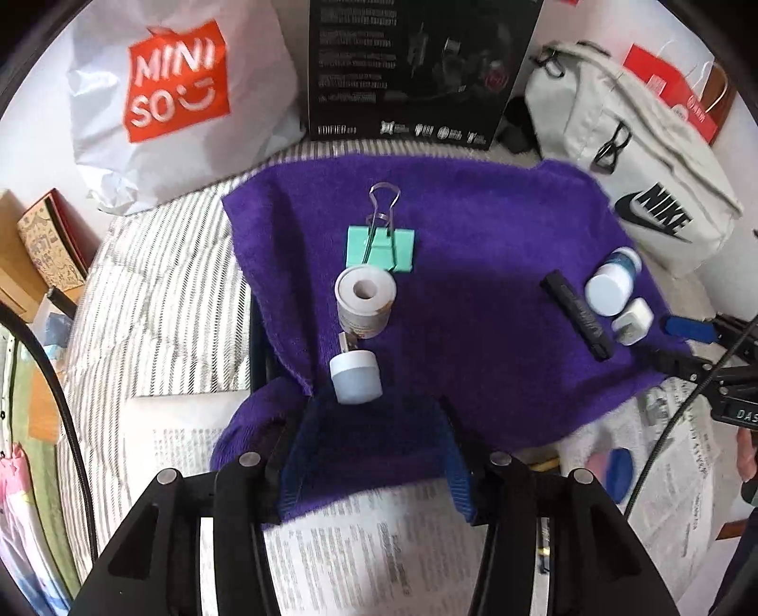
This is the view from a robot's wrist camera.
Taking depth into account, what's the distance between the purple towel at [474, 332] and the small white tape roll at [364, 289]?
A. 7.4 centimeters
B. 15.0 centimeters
A
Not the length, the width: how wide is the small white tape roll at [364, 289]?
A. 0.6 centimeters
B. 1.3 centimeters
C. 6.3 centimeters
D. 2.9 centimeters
D
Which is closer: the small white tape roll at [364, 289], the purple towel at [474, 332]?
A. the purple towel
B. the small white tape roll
B
